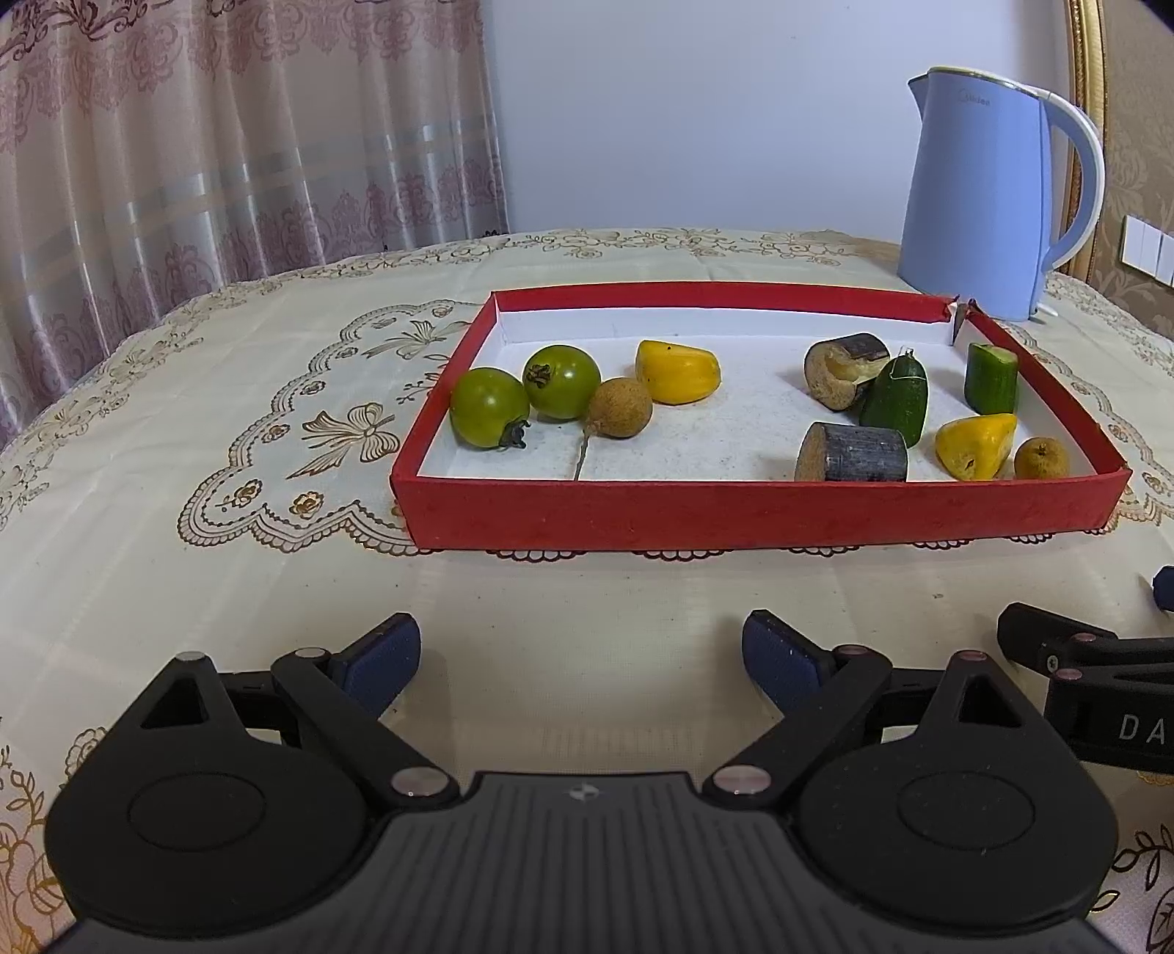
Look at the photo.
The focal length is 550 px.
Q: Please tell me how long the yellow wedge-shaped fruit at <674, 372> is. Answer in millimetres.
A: About 41 mm
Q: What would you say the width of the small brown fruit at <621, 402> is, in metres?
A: About 0.03 m
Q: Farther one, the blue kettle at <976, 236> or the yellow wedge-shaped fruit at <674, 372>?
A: The blue kettle
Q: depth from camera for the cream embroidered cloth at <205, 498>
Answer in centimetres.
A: About 23 cm
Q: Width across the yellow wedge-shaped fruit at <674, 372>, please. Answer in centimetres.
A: About 3 cm
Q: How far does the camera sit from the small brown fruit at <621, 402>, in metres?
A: About 0.23 m
